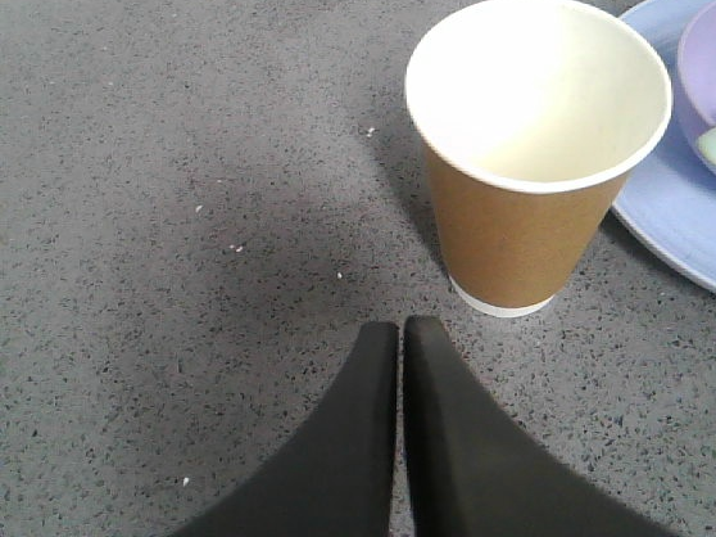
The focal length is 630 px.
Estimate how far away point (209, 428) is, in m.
0.286
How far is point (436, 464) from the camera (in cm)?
7.4
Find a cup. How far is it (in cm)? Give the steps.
Position in the image: (537, 94)
Endpoints: (440, 241), (594, 8)
Apparent size = sqrt((594 - 440)^2 + (241 - 8)^2) = 279 px
Real size ≈ 11.0 cm
Depth = focal length * real size / apparent size = 630 * 11.0 / 279 = 24.8 cm
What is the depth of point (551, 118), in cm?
25.9
